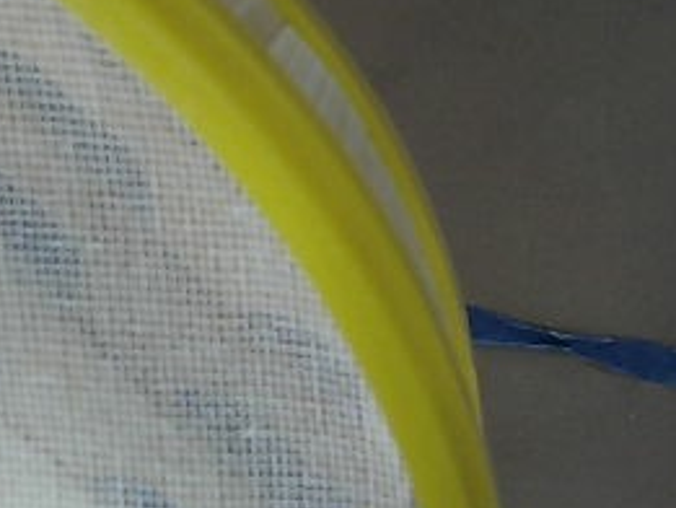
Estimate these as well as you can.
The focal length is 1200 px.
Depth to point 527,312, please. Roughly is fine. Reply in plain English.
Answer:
Measured from the camera, point 527,312 is 286 millimetres away.
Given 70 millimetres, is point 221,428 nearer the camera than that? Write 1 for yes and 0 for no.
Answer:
0
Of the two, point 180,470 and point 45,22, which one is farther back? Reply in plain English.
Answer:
Between point 180,470 and point 45,22, the object deeper in the scene is point 180,470.
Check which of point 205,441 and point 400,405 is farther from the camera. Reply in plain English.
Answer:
As for point 205,441 and point 400,405, the farther away is point 205,441.
